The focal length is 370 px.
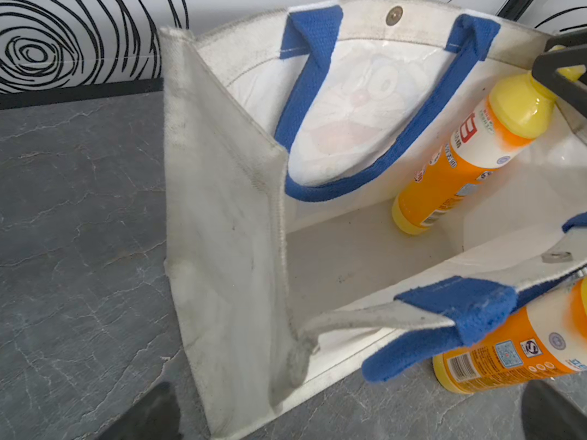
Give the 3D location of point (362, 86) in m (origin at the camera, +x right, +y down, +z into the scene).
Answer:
(0.053, -0.096, 0.268)

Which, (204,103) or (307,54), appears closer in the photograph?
(204,103)

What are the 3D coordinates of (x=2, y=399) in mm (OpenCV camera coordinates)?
(-194, 113, 294)

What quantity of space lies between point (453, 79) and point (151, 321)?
311mm

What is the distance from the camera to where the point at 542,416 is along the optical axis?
0.261 feet

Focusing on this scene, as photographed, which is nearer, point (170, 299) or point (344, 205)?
point (170, 299)

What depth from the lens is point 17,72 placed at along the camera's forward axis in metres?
0.407

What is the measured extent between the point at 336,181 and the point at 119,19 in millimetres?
283

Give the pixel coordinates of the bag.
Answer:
(226, 224)

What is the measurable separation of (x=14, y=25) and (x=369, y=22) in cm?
34.4

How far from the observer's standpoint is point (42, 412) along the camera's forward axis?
0.295m

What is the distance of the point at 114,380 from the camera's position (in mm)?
311

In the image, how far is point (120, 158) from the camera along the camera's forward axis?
0.389 metres

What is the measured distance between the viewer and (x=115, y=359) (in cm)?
31.7

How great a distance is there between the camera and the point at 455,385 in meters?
0.344

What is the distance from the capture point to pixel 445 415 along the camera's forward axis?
0.352m

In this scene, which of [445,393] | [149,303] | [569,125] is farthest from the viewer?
[445,393]

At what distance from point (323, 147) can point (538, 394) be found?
24.4cm
